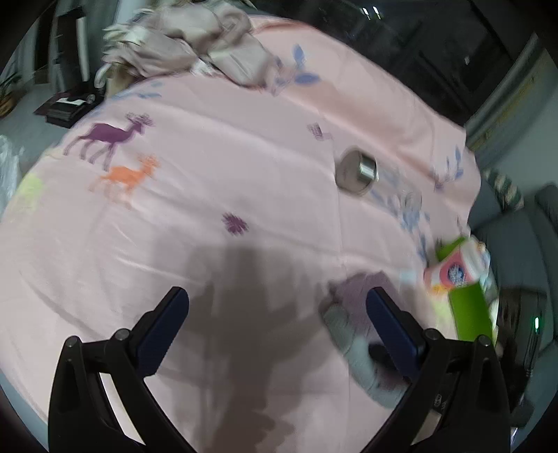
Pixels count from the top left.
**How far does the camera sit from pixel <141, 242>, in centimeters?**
~15 cm

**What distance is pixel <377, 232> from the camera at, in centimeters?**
~29 cm

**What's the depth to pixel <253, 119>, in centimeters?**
~31 cm

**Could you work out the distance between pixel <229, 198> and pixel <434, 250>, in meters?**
~0.39 m

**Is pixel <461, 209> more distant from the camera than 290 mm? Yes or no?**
Yes

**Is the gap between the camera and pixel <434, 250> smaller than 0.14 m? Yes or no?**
No

